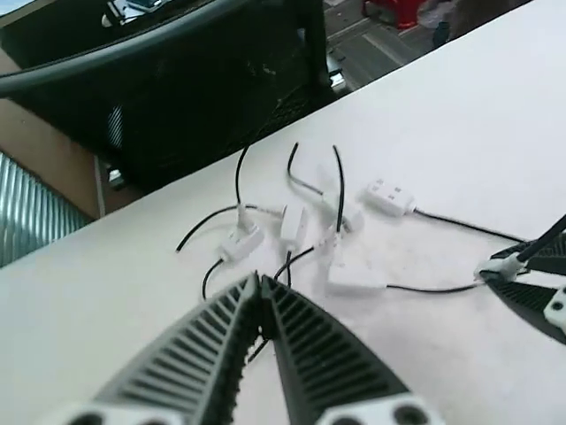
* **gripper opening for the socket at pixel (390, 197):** 3.3 centimetres
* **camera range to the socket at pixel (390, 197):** 43.1 centimetres
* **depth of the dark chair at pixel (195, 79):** 61.9 centimetres
